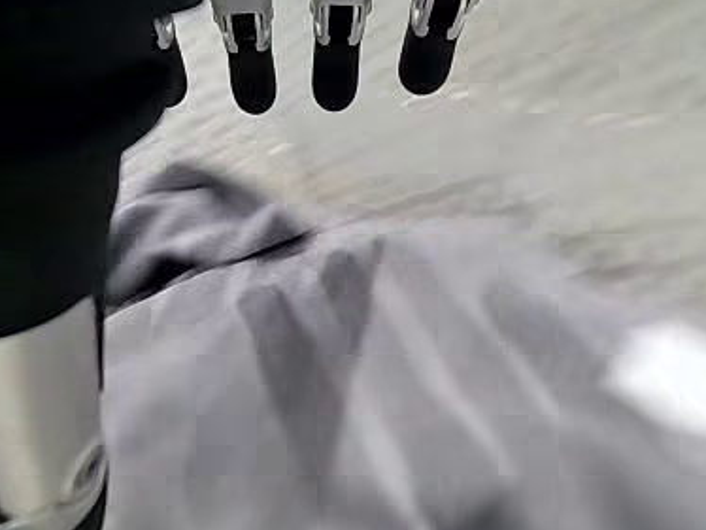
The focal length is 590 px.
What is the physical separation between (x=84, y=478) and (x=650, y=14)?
0.19m

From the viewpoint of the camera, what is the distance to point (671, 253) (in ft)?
0.67

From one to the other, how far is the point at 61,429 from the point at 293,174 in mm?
227

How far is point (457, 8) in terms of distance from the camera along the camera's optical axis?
141 mm

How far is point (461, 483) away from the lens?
0.19 metres

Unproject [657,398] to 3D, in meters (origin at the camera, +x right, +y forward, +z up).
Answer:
(0.096, 0.204, -0.042)

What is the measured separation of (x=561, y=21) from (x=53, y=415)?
0.19 m

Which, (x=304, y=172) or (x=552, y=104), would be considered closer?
(x=552, y=104)

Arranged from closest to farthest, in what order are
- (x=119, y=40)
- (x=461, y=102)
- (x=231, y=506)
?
1. (x=119, y=40)
2. (x=231, y=506)
3. (x=461, y=102)

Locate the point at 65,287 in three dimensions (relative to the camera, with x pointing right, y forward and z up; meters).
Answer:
(-0.030, 0.059, -0.002)

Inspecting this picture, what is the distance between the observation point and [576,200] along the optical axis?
0.712 feet

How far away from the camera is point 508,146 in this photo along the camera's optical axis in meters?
0.22

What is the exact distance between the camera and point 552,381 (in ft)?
0.69

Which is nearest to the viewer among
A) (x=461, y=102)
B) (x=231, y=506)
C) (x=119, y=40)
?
(x=119, y=40)

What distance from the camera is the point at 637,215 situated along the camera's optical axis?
0.21 metres

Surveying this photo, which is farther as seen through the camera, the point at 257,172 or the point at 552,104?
the point at 257,172

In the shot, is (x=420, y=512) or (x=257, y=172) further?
(x=257, y=172)

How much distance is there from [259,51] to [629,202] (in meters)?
0.13

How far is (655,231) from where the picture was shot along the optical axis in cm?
20.5

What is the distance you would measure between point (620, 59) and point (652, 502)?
13.1cm

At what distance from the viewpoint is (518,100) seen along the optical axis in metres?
0.22

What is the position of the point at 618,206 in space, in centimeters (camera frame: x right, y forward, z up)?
(8.8, 20.9, 2.0)

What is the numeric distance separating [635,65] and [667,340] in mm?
91
